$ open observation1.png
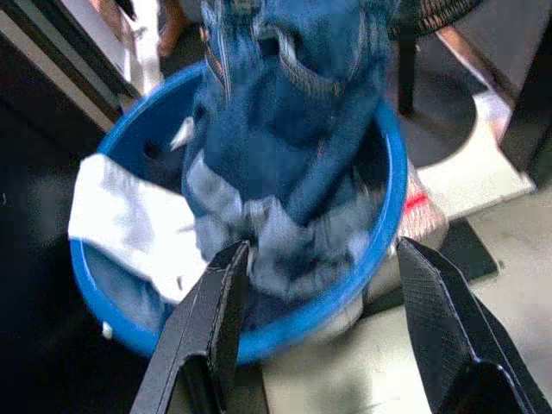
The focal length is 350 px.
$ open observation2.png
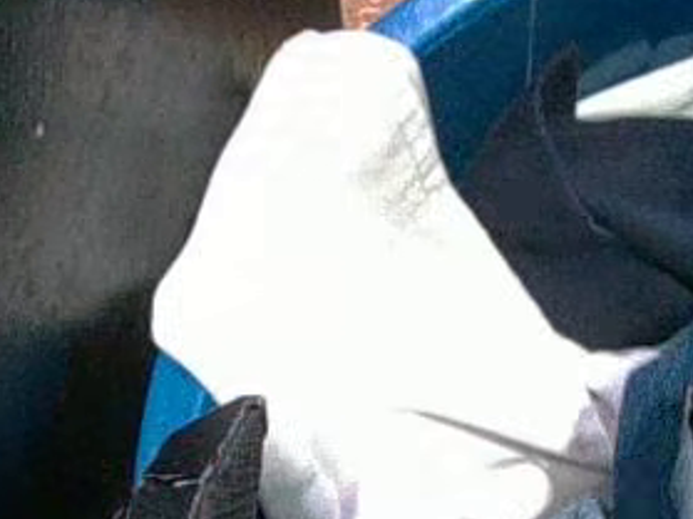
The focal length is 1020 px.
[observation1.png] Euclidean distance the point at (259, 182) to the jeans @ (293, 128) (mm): 55
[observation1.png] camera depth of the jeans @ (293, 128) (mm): 289
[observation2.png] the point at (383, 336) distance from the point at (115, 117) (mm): 77
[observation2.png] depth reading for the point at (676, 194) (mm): 265
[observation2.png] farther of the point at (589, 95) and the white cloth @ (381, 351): point at (589, 95)
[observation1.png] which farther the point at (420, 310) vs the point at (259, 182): point at (259, 182)
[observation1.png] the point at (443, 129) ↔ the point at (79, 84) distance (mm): 966
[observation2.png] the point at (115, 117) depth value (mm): 203
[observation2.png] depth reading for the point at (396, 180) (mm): 238
